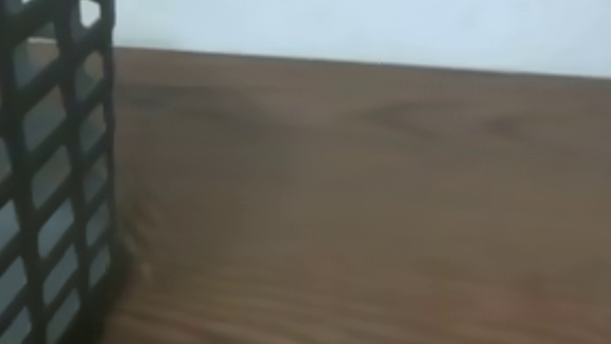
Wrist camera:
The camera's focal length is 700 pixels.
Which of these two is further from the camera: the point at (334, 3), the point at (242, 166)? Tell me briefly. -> The point at (334, 3).
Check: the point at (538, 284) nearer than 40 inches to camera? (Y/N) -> Y
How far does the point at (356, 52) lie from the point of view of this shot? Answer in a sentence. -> I'd estimate 24.5 inches.
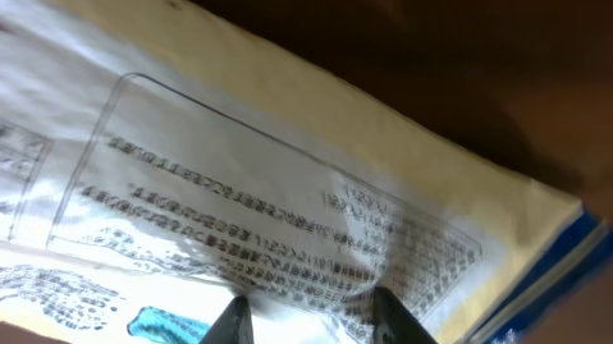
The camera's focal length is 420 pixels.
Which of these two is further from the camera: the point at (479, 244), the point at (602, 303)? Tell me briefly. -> The point at (602, 303).
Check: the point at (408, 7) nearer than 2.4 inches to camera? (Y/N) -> N
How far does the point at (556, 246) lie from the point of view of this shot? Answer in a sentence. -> I'd estimate 4.1 inches.
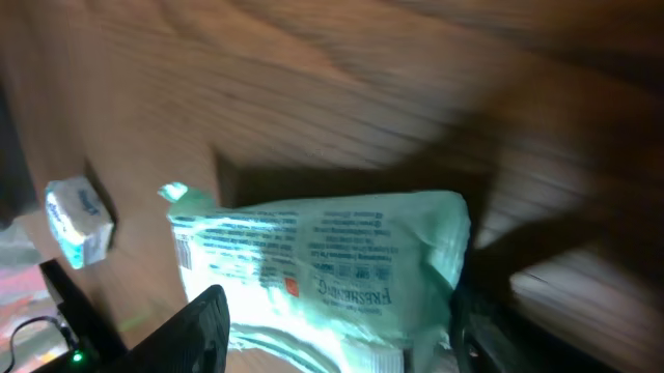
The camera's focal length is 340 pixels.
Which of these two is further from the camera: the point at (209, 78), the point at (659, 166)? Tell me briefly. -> The point at (209, 78).
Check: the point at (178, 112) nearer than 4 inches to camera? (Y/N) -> N
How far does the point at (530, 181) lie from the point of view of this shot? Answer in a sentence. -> I'd estimate 2.9 inches.
